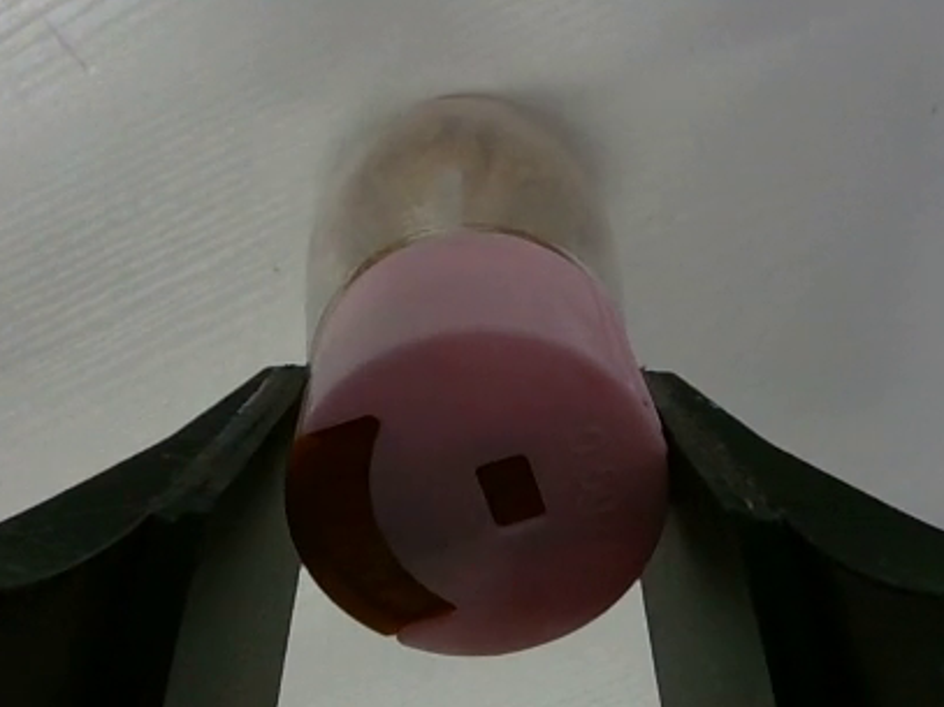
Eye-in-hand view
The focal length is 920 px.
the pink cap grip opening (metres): 0.044
